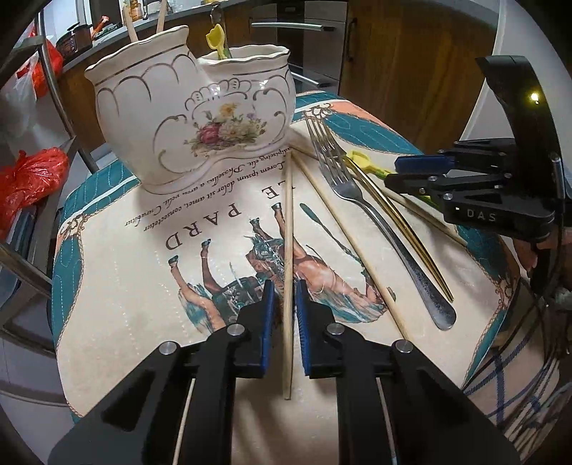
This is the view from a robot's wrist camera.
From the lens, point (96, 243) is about 144 mm away.
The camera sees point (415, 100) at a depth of 381 mm.
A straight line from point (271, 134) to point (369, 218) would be 109 mm long.
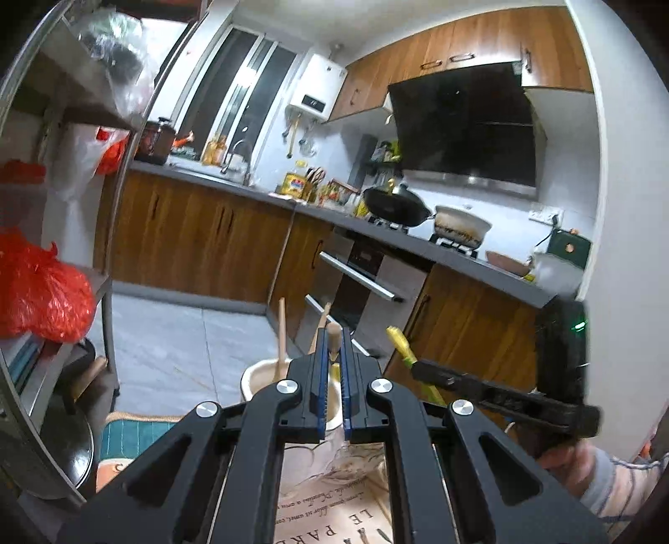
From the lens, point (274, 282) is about 1649 mm away.
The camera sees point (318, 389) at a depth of 81 mm.
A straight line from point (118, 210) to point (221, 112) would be 1642 mm long.
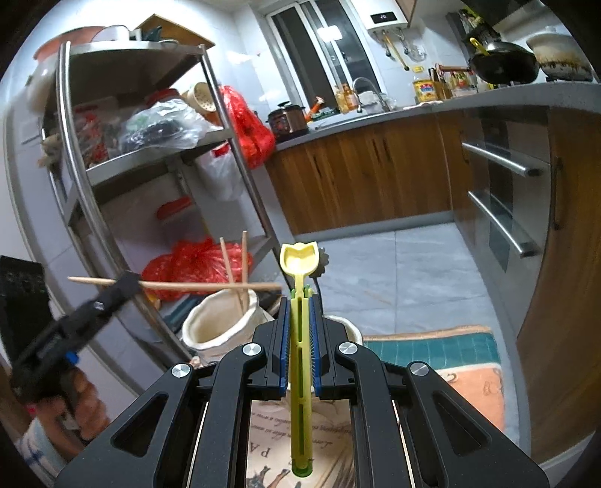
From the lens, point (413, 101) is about 1396 mm away.
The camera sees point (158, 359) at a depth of 687 mm.
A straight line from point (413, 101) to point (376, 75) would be 387 mm long.
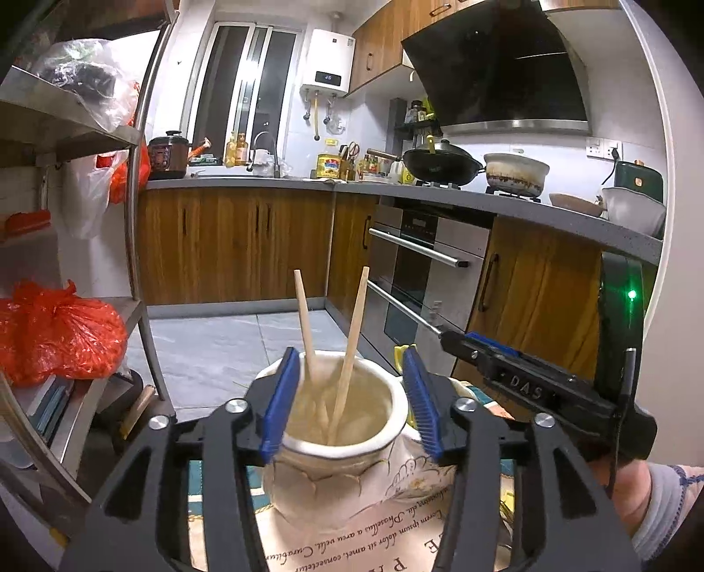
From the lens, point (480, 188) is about 1166 mm away.
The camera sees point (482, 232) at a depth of 619 mm.
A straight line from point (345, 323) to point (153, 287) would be 1114 mm long.
